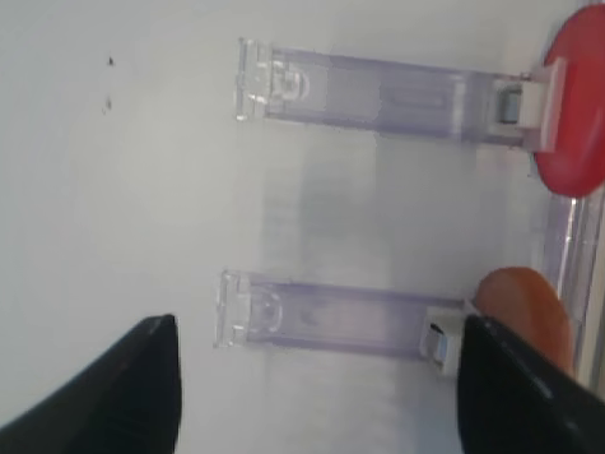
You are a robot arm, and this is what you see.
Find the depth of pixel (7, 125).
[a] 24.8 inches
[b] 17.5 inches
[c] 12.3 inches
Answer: c
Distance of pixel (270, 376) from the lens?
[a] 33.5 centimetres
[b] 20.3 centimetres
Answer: a
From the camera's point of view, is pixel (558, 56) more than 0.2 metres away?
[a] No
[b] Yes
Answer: b
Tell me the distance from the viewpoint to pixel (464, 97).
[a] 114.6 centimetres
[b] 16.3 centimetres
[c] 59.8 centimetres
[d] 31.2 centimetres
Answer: d
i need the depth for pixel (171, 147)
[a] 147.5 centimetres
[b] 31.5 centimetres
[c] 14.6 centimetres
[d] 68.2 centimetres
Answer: b
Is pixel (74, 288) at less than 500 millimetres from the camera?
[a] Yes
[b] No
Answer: a
